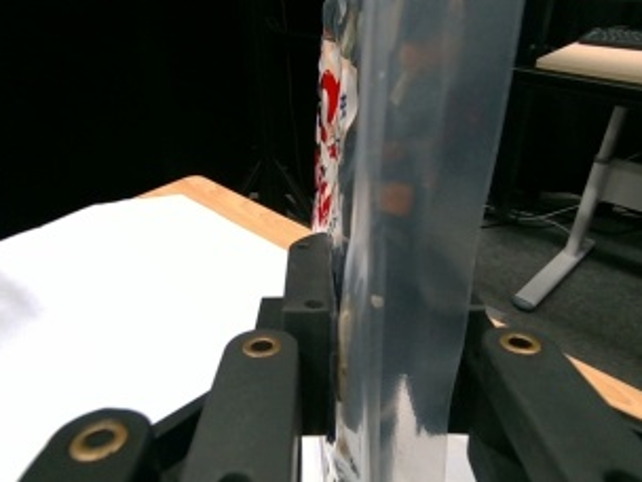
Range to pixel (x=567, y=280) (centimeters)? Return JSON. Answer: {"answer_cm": 156.3}
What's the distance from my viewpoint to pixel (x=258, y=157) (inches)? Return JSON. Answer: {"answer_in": 66.5}
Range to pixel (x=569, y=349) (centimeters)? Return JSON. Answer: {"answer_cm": 131.0}
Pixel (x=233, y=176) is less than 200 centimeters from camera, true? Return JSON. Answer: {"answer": true}
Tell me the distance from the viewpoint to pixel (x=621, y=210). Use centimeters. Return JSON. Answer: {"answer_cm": 186.1}
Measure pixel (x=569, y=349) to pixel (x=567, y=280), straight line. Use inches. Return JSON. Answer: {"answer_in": 13.2}
